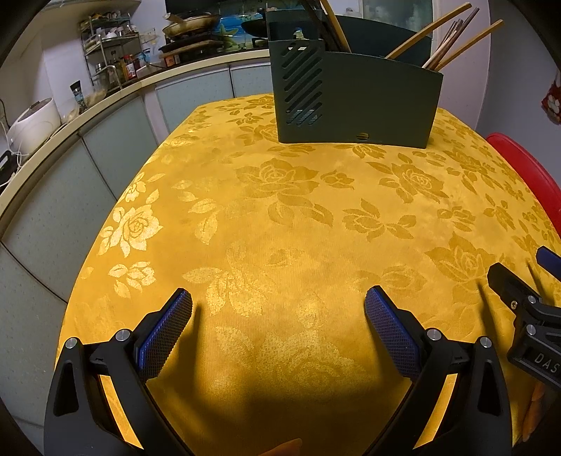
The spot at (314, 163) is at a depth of 8.5 inches.
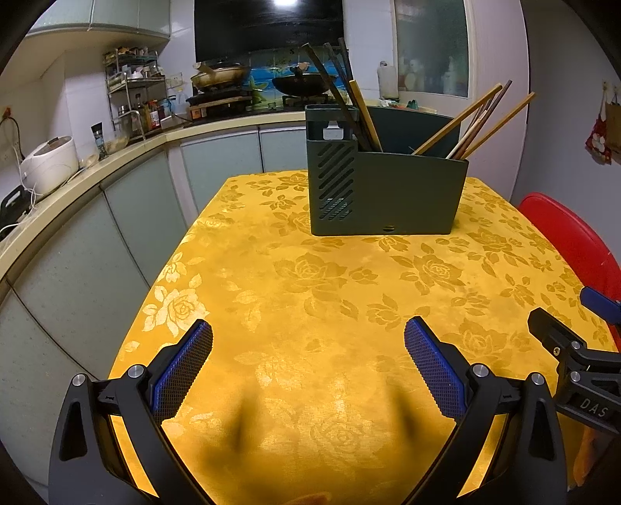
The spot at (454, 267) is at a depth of 10.0 inches.
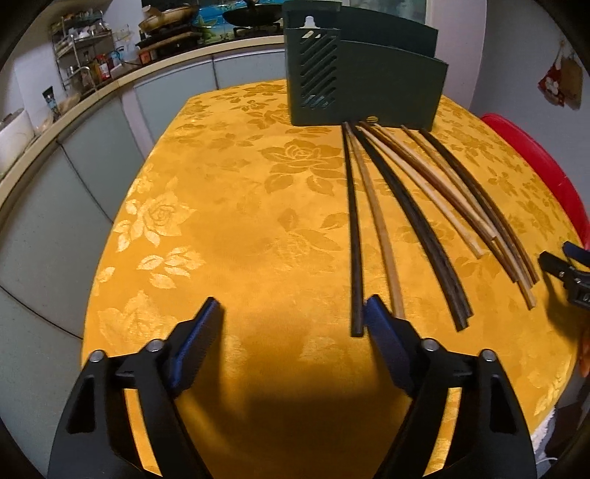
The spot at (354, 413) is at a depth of 3.4 inches.
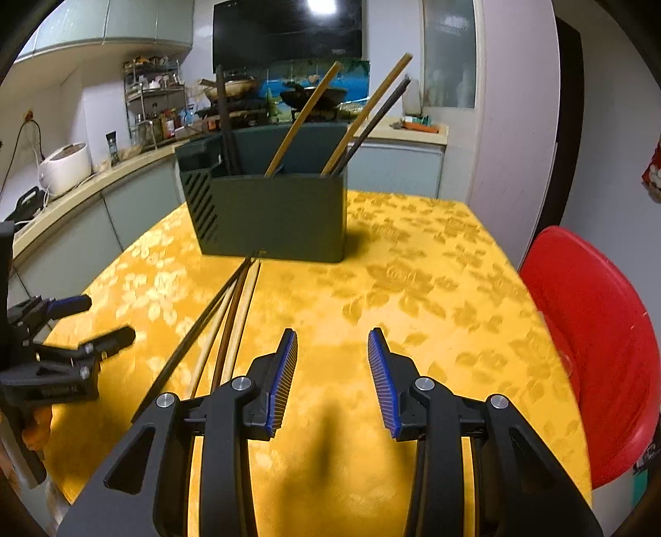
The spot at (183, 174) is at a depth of 10.5 inches.
